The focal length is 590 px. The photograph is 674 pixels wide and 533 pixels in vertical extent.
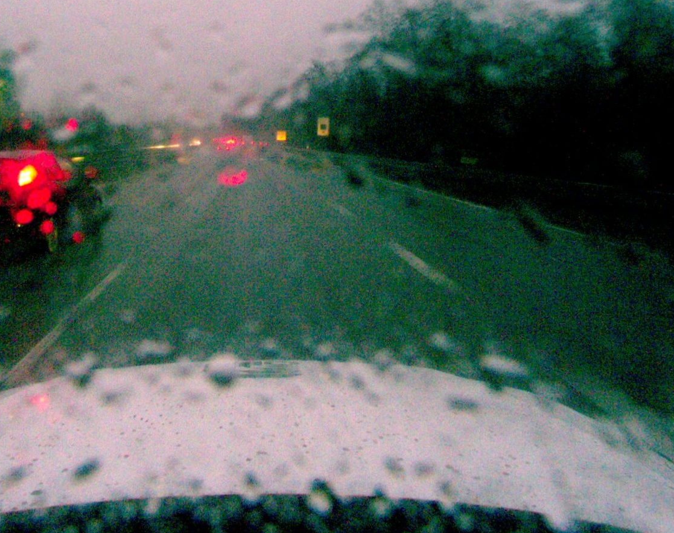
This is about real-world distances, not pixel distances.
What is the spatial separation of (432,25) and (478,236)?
24.7m

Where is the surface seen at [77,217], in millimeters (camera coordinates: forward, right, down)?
(8808, -4075, -694)

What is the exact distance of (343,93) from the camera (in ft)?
196

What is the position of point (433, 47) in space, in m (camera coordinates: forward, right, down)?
(31.13, 5.26, -11.56)

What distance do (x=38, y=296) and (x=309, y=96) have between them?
56.9 m

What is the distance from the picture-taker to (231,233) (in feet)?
32.1

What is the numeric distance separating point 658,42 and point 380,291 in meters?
12.8

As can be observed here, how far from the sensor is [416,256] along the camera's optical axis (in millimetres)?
8000

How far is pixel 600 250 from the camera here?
904cm

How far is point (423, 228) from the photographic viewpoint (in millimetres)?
10523

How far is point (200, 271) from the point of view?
6.88 m

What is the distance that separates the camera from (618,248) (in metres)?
9.45

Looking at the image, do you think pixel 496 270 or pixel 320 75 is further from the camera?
pixel 320 75

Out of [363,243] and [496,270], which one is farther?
[363,243]

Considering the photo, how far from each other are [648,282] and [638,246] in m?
2.88

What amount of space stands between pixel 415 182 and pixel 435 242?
13438 millimetres

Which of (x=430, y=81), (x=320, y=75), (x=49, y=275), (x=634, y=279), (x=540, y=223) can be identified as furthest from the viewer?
(x=320, y=75)

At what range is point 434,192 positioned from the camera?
59.3ft

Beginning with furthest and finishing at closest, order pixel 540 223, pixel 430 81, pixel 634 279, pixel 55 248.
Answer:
pixel 430 81
pixel 540 223
pixel 55 248
pixel 634 279

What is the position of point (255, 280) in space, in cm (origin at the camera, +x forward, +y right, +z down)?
(665, -92, 16)

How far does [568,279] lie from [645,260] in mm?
2183

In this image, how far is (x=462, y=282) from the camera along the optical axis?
6780 mm

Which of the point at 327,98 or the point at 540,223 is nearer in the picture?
the point at 540,223
